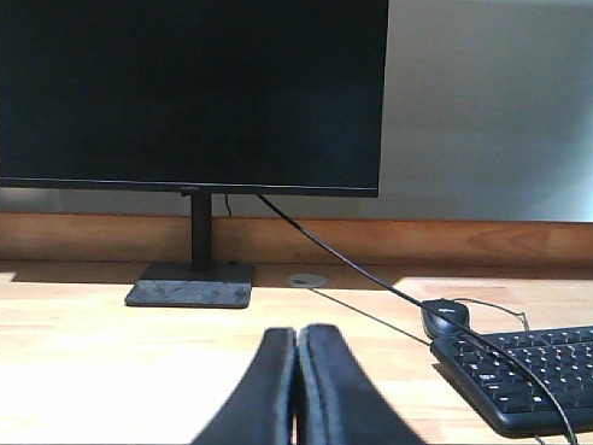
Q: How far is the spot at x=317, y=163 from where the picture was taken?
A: about 84.0 cm
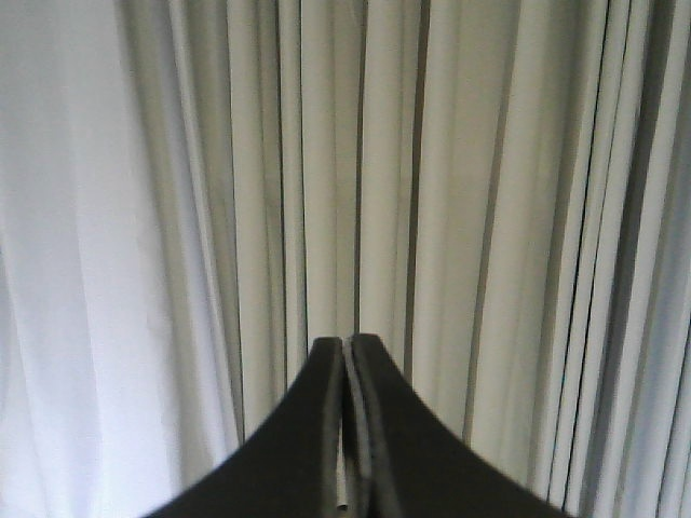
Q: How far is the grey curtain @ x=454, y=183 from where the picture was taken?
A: about 100.1 cm
